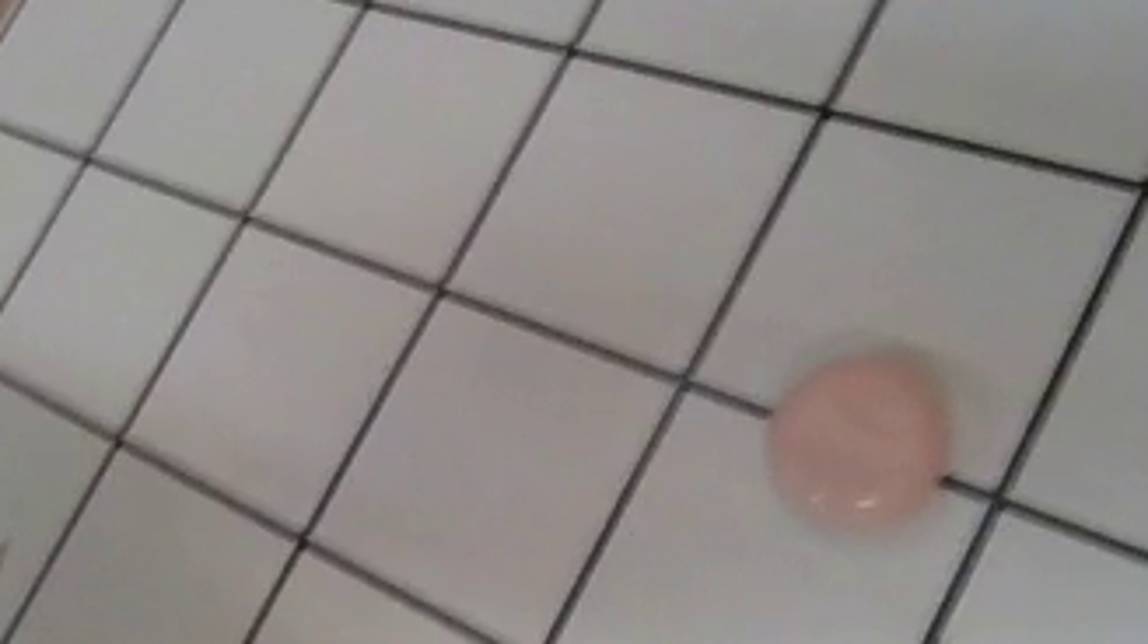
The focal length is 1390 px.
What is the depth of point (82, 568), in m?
0.520
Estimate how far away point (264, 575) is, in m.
0.482
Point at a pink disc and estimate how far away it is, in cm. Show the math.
Location: (855, 432)
Opposite edges: (768, 439), (953, 439)
Size in pixels = 953 - 768 = 185 px
Real size ≈ 5.0 cm
Depth = focal length · real size / size in pixels = 1390 · 5.0 / 185 = 37.6 cm
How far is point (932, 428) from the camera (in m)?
0.381
